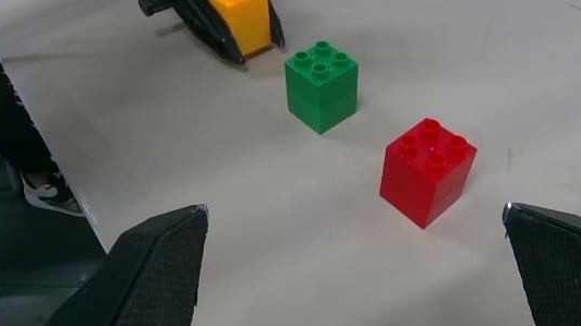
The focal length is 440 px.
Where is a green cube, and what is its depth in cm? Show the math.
Pixel: (322, 73)
Endpoints: (322, 41), (322, 132)
Size in the image = 132 - 41 = 91 px
True size ≈ 5.2 cm
Distance = focal length * true size / size in the image = 440 * 5.2 / 91 = 25.1 cm
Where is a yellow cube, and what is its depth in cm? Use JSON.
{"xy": [239, 0], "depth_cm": 27.4}
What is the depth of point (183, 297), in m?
0.082
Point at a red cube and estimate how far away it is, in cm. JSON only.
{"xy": [427, 163], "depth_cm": 19.0}
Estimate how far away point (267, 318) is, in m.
0.183
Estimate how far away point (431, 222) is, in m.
0.214
